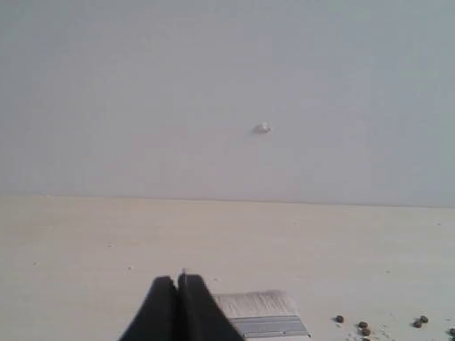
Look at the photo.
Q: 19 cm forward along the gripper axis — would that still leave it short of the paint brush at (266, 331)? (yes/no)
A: Yes
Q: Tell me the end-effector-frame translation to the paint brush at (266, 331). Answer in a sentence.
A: It's 0.091 m to the right, 0.208 m down and 0.253 m forward.
